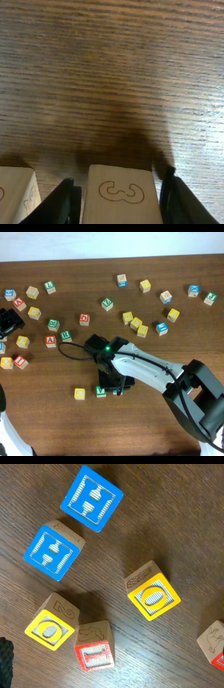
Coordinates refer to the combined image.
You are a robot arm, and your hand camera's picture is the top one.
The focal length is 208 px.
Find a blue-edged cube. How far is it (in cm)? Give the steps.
Pixel: (120, 198)
Edge pixels: (86, 195), (157, 200)
Span in the image = sqrt((157 - 86)^2 + (200 - 195)^2) = 71 px
Actual span: about 2.9 cm
Distance from the camera = focal length * actual span / span in the image = 208 * 2.9 / 71 = 8.5 cm
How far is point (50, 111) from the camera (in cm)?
8.3
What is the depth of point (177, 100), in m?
0.080
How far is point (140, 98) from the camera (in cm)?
7.9
